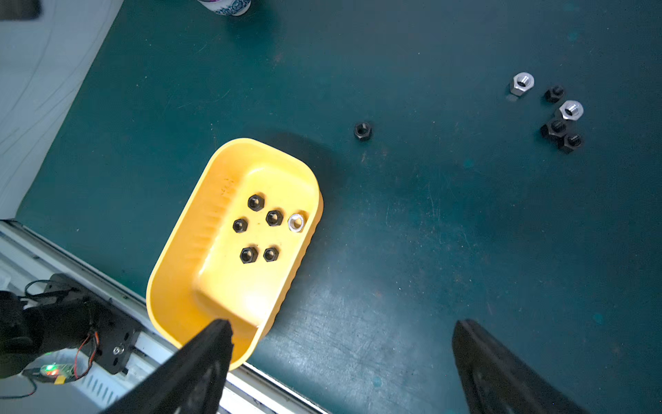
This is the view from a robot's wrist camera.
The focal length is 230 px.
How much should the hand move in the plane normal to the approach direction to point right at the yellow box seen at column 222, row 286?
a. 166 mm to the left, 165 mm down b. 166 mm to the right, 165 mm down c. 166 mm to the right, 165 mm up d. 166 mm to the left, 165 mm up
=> a. 166 mm to the left, 165 mm down
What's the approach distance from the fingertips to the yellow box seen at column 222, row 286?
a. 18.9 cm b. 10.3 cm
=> a. 18.9 cm
